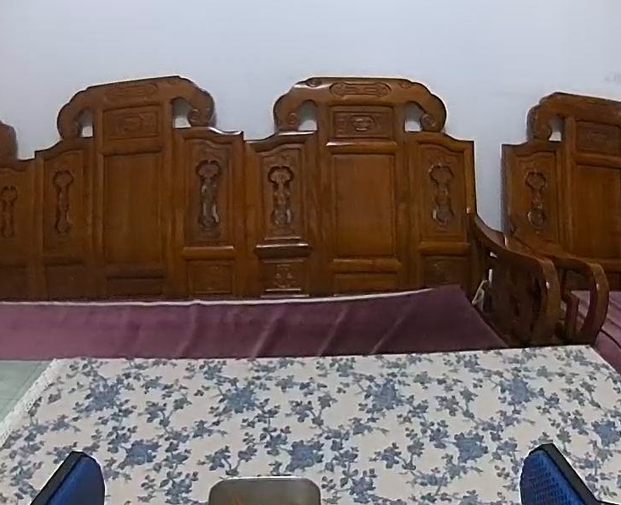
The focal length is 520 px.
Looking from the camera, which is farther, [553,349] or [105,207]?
[105,207]

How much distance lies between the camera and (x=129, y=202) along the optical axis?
154.5 centimetres

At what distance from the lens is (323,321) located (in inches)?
52.73

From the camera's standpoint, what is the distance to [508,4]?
1.477 m

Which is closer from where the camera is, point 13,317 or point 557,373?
point 557,373

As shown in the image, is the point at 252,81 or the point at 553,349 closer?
the point at 553,349

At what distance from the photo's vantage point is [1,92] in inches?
59.95

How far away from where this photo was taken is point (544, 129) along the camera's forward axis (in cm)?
154.8

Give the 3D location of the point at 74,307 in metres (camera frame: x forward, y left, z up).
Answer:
(1.470, 0.718, -0.154)

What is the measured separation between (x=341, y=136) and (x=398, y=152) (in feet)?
0.582

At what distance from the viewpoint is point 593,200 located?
1.556m

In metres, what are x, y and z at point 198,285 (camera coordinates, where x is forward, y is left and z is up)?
(1.545, 0.337, -0.095)

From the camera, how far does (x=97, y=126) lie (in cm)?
153.0

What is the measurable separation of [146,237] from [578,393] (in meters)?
1.258

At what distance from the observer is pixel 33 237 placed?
5.057 feet

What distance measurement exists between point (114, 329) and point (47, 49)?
97.9cm

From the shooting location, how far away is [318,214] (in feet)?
5.100

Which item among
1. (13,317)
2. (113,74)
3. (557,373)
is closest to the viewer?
(557,373)

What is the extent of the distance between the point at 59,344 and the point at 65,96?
83.4 centimetres

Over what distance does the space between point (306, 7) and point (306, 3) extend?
12 millimetres

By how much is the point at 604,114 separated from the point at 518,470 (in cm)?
139.8

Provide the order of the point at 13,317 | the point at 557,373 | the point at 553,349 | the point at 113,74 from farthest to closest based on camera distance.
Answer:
the point at 113,74 > the point at 13,317 > the point at 553,349 > the point at 557,373

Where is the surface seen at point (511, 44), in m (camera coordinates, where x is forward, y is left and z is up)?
(1.510, -0.642, 0.688)
